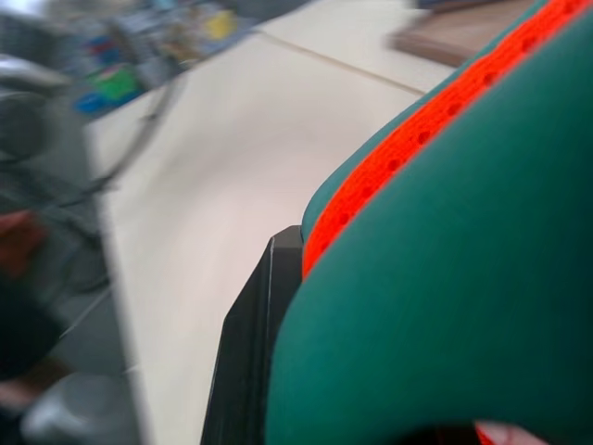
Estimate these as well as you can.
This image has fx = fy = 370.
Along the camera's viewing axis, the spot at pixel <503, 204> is 5.2 centimetres out.
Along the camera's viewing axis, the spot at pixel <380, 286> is 5.6 centimetres out.
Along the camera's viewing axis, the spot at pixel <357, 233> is 6.1 centimetres out.
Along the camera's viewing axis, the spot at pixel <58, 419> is 37.3 centimetres out.
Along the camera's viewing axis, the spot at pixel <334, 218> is 7.1 centimetres out.
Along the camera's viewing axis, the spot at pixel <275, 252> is 7.4 centimetres out.
